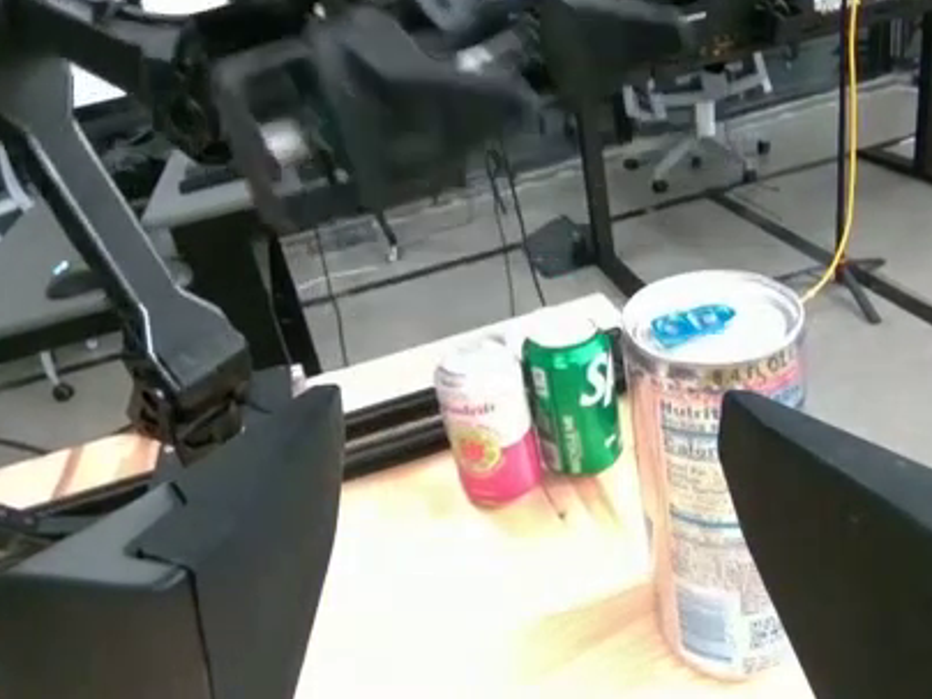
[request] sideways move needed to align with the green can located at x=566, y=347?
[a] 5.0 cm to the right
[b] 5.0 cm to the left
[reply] [a]
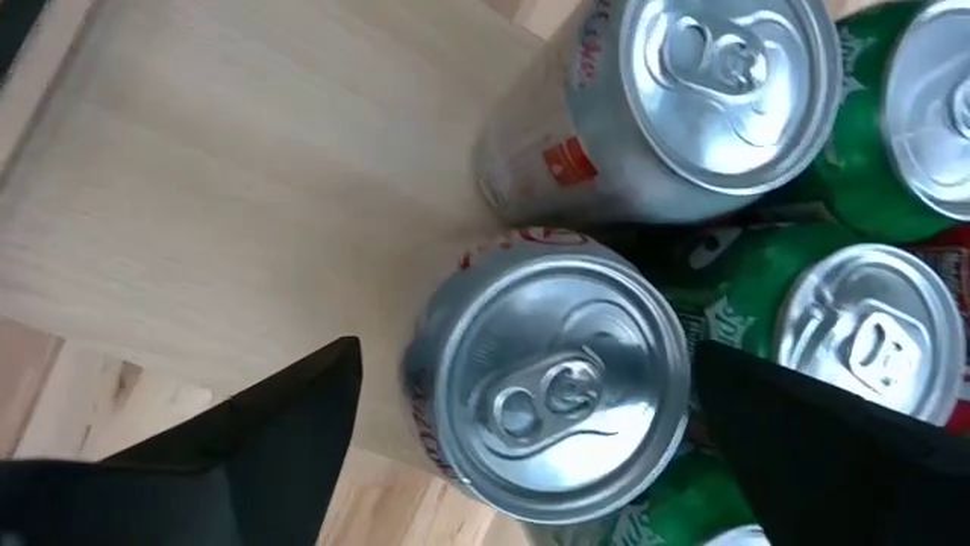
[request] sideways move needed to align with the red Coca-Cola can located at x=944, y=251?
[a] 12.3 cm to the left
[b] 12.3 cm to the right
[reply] [b]
